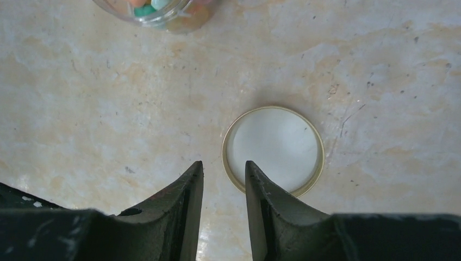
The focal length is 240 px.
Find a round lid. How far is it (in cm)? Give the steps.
Location: (273, 137)
Endpoints: (223, 145), (324, 154)
Apparent span = √((324 - 223)² + (154 - 145)²) = 101 px
Actual span ≈ 8.7 cm
Depth = focal length · actual span / apparent span = 240 · 8.7 / 101 = 20.7 cm
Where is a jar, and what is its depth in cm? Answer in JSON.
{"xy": [183, 16], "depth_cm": 17.6}
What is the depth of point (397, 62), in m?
0.172
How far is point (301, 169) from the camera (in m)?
0.205
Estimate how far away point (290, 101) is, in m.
0.195
